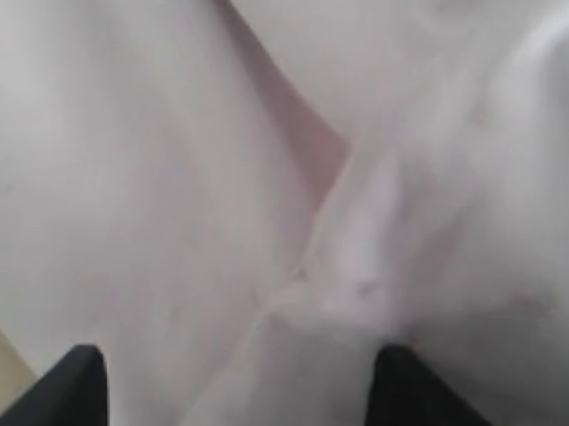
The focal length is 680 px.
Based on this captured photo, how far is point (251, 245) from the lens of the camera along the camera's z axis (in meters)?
0.163

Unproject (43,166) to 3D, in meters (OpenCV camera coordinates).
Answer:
(-0.061, -0.012, 0.172)

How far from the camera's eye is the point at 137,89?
170mm

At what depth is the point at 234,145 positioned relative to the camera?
0.163 metres

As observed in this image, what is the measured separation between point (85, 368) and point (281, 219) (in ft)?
0.231

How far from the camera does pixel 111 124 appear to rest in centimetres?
17.1

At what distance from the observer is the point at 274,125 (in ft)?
0.521

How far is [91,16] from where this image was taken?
172mm

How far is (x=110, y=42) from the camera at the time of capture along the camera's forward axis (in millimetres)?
172

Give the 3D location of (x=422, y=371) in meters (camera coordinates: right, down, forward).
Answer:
(0.021, 0.025, 0.109)

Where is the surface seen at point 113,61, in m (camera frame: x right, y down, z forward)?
(-0.043, -0.038, 0.171)

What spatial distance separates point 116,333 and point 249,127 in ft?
0.200

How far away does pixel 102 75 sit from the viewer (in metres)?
0.171

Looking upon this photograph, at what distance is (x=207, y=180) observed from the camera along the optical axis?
0.542 feet
